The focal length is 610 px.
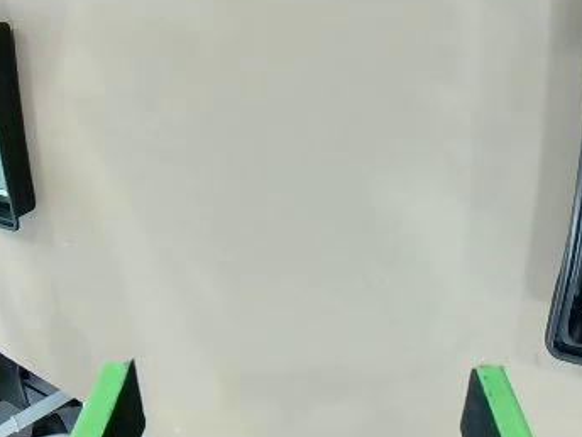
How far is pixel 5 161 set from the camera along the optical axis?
466 millimetres

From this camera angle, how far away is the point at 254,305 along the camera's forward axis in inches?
15.32

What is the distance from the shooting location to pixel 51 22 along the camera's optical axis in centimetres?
43.4

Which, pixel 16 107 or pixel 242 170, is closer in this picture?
pixel 242 170

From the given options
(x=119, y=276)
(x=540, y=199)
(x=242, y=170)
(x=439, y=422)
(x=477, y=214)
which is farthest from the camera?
(x=119, y=276)

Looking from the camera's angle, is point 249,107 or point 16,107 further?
point 16,107

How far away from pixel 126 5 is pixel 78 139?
0.386ft

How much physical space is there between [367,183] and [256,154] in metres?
0.074

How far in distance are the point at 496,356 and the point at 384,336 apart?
0.066 m

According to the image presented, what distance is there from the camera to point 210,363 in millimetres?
430

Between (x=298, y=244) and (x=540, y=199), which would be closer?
(x=540, y=199)

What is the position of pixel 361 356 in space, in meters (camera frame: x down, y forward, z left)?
(0.082, 0.353, -0.042)

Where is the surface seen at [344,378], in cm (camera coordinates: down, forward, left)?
(9.9, 36.3, -3.3)

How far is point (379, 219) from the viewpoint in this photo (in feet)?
1.054

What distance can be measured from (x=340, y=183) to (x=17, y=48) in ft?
1.052

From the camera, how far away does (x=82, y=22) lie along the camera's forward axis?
0.412m

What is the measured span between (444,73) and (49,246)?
0.383 meters

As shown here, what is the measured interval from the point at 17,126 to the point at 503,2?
1.307ft

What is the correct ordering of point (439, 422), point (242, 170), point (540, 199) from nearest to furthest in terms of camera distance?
point (540, 199) < point (439, 422) < point (242, 170)

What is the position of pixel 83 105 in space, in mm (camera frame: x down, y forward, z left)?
(-85, 434, 157)

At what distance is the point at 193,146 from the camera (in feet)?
1.253

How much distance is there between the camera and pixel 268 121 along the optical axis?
0.345 m

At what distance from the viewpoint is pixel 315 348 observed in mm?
370
